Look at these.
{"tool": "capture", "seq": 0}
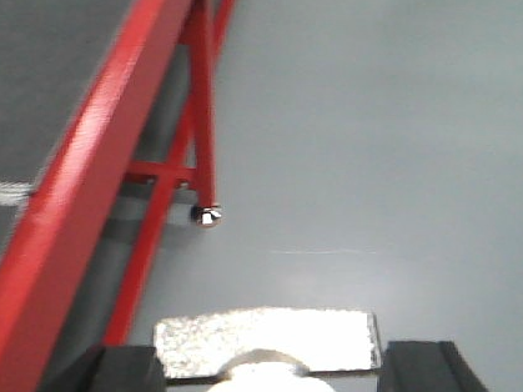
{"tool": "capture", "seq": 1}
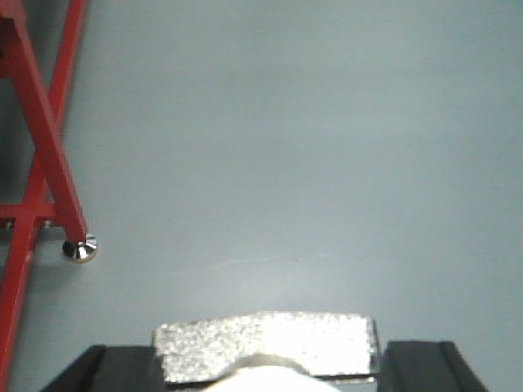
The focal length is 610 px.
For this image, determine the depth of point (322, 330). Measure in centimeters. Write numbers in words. twenty-one centimetres
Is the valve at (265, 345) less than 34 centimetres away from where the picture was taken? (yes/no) yes
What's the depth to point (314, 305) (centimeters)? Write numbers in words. one hundred thirty-four centimetres
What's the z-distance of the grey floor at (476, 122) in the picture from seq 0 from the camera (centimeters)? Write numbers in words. one hundred eighty-two centimetres
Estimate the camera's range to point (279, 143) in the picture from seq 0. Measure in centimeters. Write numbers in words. one hundred seventy-five centimetres
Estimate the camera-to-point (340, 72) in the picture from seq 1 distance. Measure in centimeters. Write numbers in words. one hundred ninety centimetres
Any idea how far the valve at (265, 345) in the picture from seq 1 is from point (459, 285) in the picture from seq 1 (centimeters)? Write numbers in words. one hundred twenty-eight centimetres
